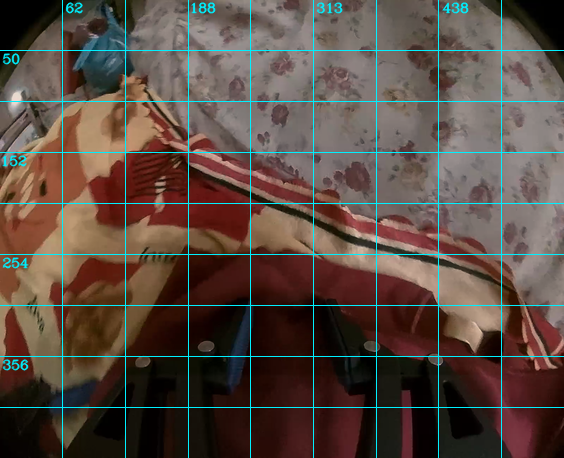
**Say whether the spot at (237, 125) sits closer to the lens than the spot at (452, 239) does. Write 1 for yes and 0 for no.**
0

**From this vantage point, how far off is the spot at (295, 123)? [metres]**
0.18 metres.

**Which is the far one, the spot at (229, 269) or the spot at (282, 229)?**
The spot at (282, 229).

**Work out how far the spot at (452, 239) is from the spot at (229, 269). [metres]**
0.17 metres.

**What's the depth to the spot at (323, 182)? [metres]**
0.19 metres.

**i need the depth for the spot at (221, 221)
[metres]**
0.19 metres.

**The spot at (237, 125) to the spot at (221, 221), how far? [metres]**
0.11 metres.

